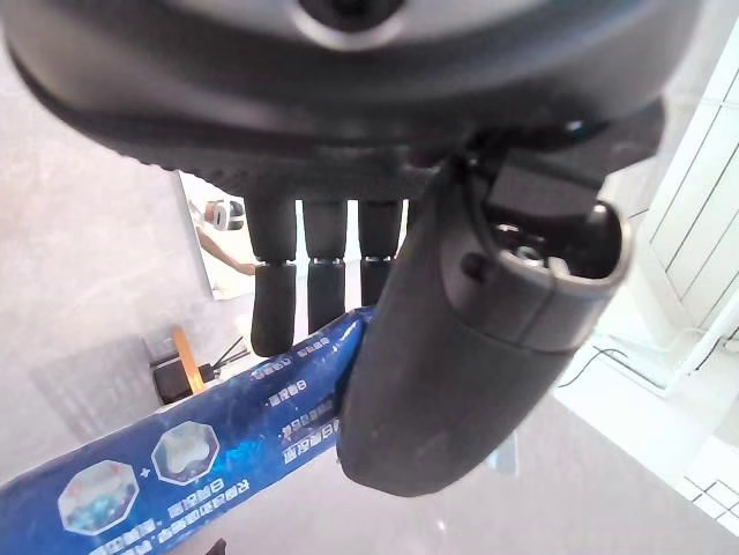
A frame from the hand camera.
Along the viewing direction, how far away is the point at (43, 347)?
about 15.3 in
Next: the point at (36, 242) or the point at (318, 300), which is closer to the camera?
the point at (318, 300)
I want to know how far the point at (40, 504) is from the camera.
about 2.8 in
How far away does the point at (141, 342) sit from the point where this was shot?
about 17.9 in
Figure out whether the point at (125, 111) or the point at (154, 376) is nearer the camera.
the point at (125, 111)
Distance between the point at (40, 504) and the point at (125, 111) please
about 3.2 in
